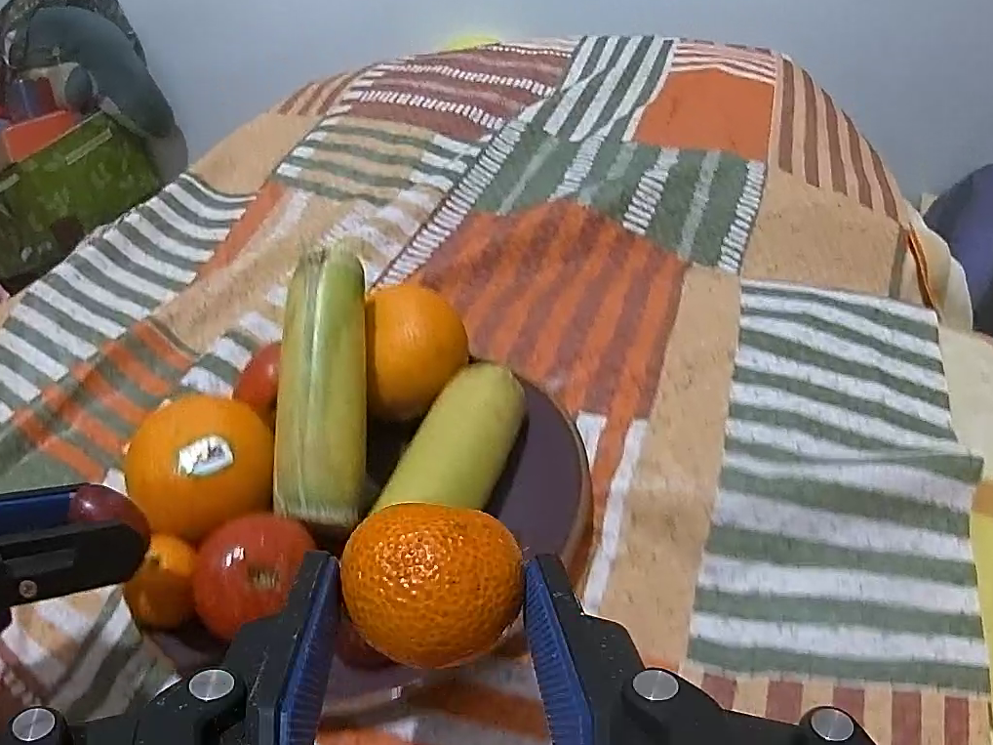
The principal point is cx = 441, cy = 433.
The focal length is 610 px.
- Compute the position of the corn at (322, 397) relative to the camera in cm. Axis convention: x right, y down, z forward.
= (-3.8, -1.0, 22.0)
